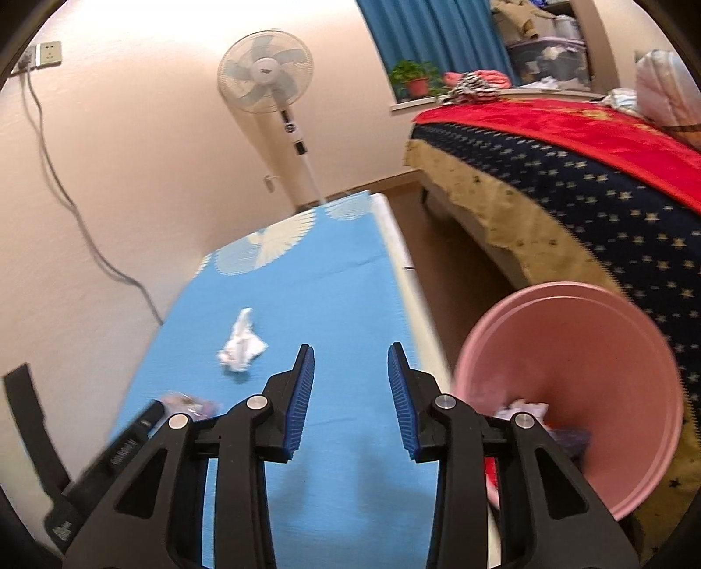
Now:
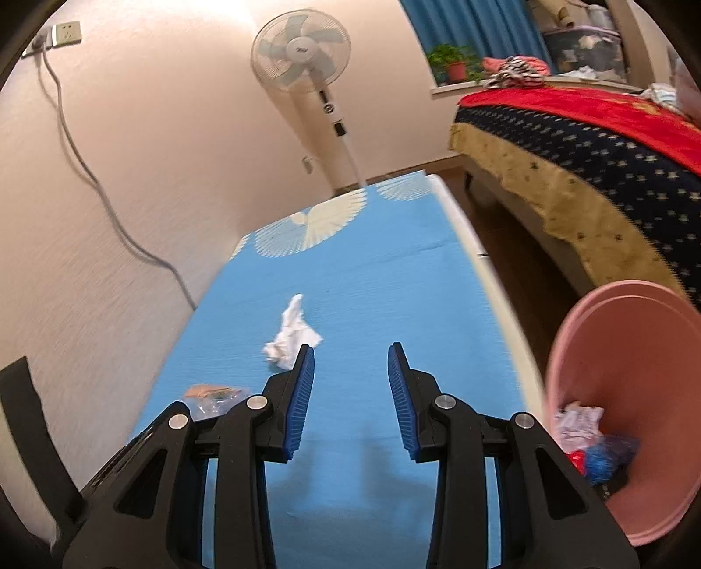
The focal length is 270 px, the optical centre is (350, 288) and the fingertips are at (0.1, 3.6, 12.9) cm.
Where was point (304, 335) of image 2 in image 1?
[251, 343]
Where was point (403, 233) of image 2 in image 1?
[341, 251]
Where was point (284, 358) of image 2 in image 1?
[234, 362]
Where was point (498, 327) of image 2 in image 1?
[410, 332]
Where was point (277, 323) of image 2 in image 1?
[227, 333]
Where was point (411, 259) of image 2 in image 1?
[345, 274]
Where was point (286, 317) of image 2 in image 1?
[236, 328]
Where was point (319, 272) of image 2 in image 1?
[267, 288]
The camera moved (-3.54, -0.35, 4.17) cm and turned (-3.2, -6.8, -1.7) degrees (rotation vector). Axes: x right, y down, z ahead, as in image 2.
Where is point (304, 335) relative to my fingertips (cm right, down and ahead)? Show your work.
Match in image 1: (251, 343)
Lens distortion: too large to triangulate
Depth by eye ≈ 27.3 cm
Right of the camera ≈ -4.7 cm
Down from the camera ≈ 4.9 cm
From the fingertips = (right, down, depth) − fingertips = (-4.7, 4.9, 27.3) − (0.1, 3.6, 12.9) = (-4.8, 1.3, 14.4) cm
Is that point where the fingertips would close? no
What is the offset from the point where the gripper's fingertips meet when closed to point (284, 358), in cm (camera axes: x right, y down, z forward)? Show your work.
Match in image 1: (234, 362)
Lens distortion: too large to triangulate
Depth by eye ≈ 23.5 cm
Right of the camera ≈ -6.0 cm
Down from the camera ≈ 6.4 cm
From the fingertips = (right, down, depth) − fingertips = (-6.0, 6.4, 23.5) − (0.1, 3.6, 12.9) = (-6.1, 2.8, 10.6) cm
Is that point where the fingertips would close? no
